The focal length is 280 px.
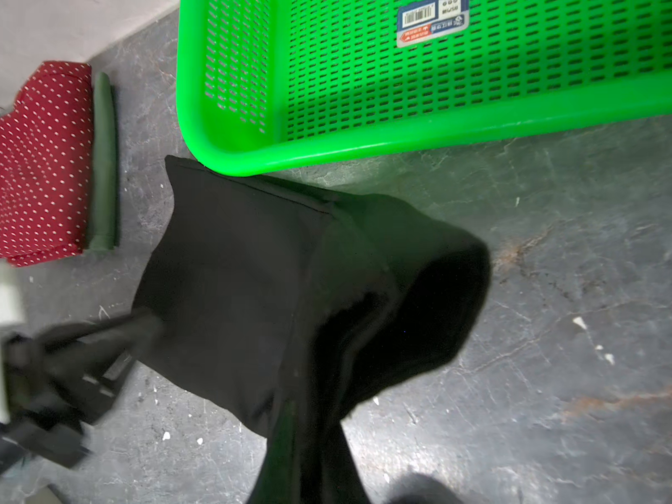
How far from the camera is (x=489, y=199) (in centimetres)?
22.6

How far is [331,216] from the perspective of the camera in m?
0.26

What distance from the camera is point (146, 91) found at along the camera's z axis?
1.188ft

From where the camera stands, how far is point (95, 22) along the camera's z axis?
1.246 ft

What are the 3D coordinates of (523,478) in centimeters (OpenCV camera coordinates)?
(12.8, 14.6, 20.8)

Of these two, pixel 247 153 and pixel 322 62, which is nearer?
pixel 247 153

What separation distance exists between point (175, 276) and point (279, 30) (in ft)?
0.90

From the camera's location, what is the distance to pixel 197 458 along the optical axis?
11.56 inches

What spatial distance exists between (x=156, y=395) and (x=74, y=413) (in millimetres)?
147

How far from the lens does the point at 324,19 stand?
270 millimetres

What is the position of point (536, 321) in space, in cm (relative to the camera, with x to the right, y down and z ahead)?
(13.9, 4.6, 21.2)

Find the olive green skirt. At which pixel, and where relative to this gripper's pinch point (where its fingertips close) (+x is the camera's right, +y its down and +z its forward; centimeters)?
(103, 166), offset (-30.6, -15.8, 25.8)

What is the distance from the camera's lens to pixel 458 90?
0.23 meters

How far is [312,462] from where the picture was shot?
67 millimetres

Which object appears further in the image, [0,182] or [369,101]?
[0,182]

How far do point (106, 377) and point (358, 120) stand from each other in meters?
0.29

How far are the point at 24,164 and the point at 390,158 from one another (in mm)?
461

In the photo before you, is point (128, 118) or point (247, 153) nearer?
point (247, 153)
